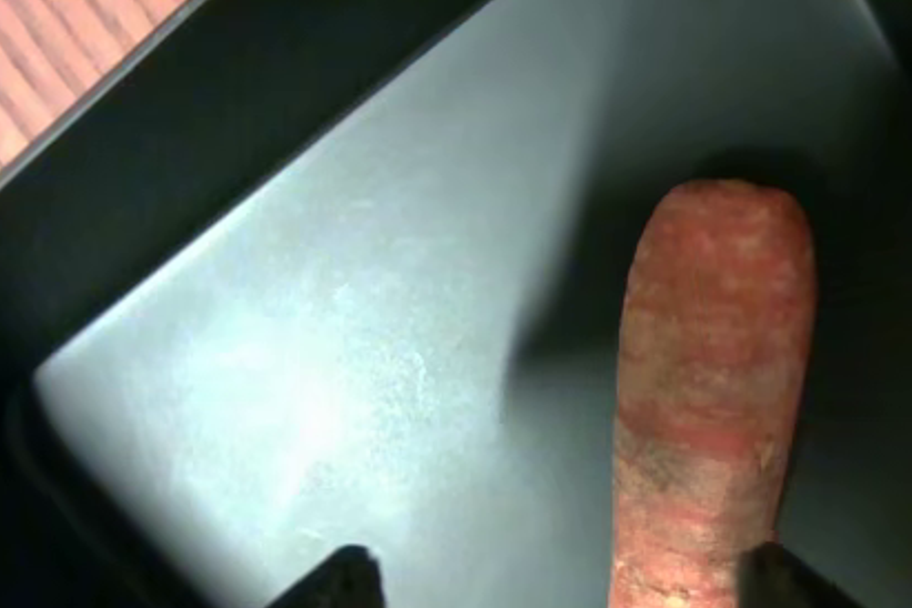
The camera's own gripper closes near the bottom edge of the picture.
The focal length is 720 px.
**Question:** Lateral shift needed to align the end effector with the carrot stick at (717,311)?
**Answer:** Estimate: 2.2 centimetres to the right.

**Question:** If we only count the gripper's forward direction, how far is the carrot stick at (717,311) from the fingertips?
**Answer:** 1.4 centimetres more.

